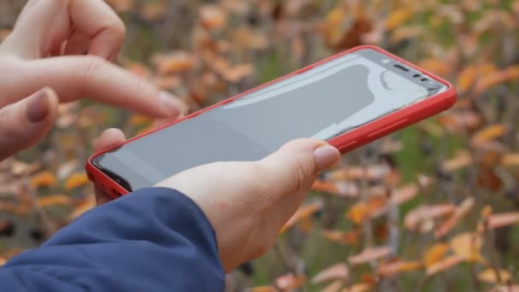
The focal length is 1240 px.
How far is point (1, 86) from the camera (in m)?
0.537
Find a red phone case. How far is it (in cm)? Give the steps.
Position in the image: (341, 140)
Opposite edges: (85, 168), (454, 91)
Apparent span = √((454 - 85)² + (168 - 91)²) = 377 px
Actual span ≈ 16.2 cm
Depth = focal length × actual span / apparent span = 1240 × 16.2 / 377 = 53.3 cm
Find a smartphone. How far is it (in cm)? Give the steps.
Position in the image: (283, 118)
Opposite edges: (86, 169), (447, 82)
Apparent span = √((447 - 86)² + (169 - 82)²) = 371 px
Actual span ≈ 16.6 cm
Depth = focal length × actual span / apparent span = 1240 × 16.6 / 371 = 55.5 cm
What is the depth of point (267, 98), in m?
0.576
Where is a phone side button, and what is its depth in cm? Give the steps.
Position in the image: (388, 129)
Opposite edges: (368, 137), (408, 120)
Apparent span = √((408 - 368)² + (137 - 120)²) = 43 px
Actual span ≈ 1.9 cm
Depth = focal length × actual span / apparent span = 1240 × 1.9 / 43 = 54.8 cm
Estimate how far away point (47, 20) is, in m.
0.568
